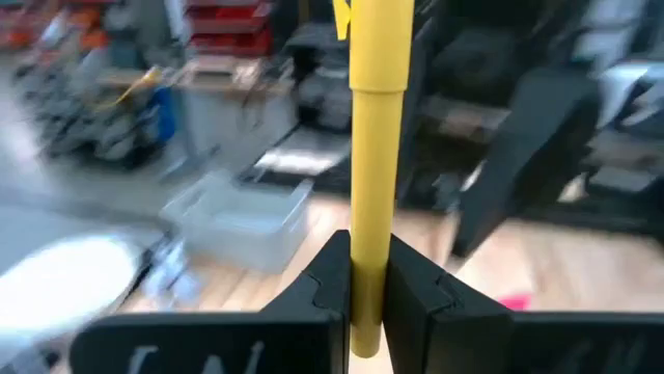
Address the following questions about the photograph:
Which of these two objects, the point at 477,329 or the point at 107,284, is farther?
the point at 107,284

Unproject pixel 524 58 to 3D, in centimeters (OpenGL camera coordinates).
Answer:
(8.3, 5.8, -14.6)

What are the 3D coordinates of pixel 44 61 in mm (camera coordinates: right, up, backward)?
(-2248, 993, -2570)

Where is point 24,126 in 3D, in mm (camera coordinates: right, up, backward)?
(-3058, 632, -3275)

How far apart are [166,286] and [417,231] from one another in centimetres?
39.8

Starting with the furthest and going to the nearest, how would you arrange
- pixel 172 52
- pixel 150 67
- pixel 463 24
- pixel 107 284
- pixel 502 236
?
pixel 172 52 > pixel 150 67 > pixel 502 236 > pixel 107 284 > pixel 463 24

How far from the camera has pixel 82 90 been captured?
8.130 feet

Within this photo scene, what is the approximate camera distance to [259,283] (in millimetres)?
478

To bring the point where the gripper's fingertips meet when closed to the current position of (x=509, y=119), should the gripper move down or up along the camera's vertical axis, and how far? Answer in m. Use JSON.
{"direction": "up", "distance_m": 0.046}

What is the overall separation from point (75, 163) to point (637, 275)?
3816 mm

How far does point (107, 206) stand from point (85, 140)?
35.08 inches

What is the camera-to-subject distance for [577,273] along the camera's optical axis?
48.5cm

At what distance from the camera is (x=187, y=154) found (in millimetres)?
3091

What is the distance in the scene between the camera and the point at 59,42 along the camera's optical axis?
242.0 cm

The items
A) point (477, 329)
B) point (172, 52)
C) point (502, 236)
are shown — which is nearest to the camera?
point (477, 329)

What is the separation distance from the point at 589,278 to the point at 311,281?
1.828 ft

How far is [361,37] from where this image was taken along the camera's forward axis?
0.063 m

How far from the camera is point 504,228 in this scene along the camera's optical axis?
0.587 metres

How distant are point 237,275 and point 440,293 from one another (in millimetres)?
467

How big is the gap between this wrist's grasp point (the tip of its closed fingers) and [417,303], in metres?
0.045

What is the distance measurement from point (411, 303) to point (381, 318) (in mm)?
26

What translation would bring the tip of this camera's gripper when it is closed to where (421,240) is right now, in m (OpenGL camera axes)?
(0.134, -0.064, -0.449)

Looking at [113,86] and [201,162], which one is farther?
[201,162]

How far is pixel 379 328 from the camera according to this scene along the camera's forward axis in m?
0.092

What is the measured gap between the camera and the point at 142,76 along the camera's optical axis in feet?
7.634

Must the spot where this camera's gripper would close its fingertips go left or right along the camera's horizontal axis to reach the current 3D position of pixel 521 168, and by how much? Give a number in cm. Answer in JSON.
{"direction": "right", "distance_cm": 5.5}

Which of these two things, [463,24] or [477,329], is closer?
[477,329]
